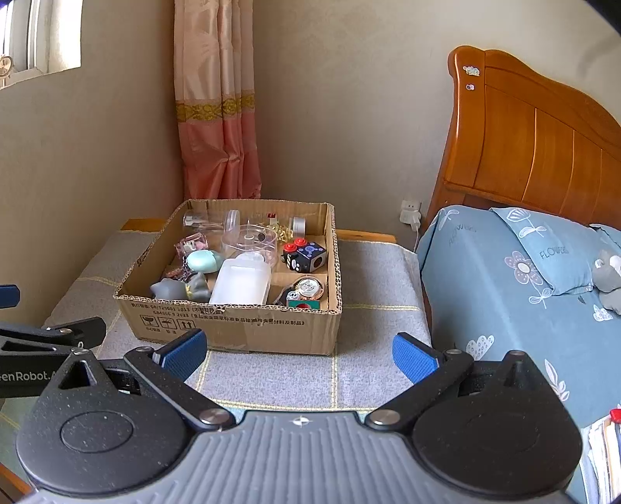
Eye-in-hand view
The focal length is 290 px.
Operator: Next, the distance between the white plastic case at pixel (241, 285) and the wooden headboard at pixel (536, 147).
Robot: 1156 millimeters.
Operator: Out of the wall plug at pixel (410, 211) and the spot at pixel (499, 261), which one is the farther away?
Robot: The wall plug at pixel (410, 211).
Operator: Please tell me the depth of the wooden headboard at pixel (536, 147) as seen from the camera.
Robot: 755 millimeters.
